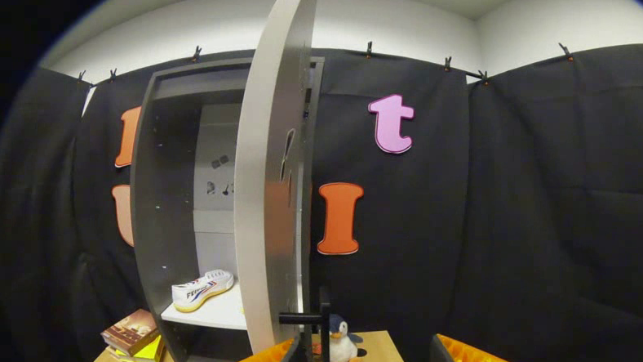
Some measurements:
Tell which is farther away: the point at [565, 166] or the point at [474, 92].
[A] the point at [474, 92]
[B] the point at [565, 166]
[A] the point at [474, 92]
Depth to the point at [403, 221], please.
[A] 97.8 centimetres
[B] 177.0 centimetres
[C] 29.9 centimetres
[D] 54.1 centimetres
[A] 97.8 centimetres
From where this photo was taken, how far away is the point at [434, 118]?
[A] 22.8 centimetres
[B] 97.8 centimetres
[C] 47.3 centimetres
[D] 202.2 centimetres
[B] 97.8 centimetres
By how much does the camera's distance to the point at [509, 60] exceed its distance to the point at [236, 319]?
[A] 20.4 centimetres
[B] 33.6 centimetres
[B] 33.6 centimetres
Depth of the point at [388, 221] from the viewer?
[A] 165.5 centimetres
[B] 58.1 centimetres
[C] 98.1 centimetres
[C] 98.1 centimetres
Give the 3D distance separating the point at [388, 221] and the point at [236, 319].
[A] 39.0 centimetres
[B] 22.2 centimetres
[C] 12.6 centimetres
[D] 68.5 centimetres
[D] 68.5 centimetres
